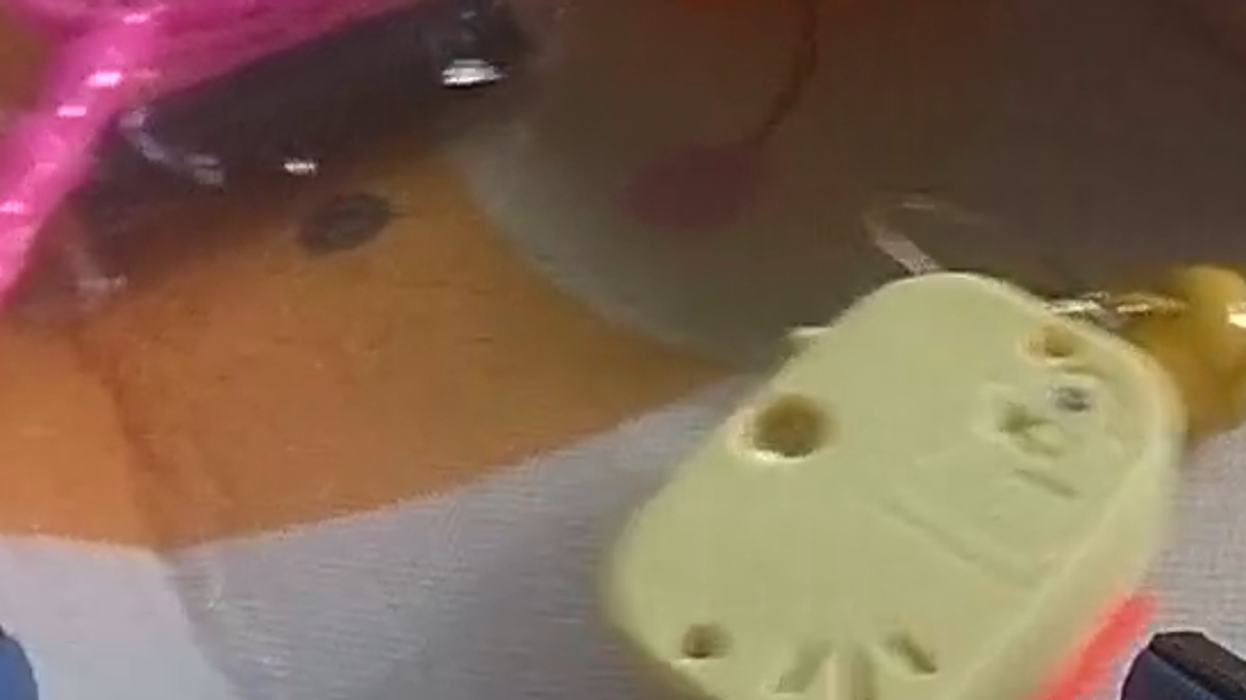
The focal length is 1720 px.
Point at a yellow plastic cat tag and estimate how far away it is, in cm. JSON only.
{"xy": [912, 526], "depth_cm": 15.6}
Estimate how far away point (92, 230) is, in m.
0.25
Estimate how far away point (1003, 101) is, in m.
0.24
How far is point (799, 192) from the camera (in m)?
0.24
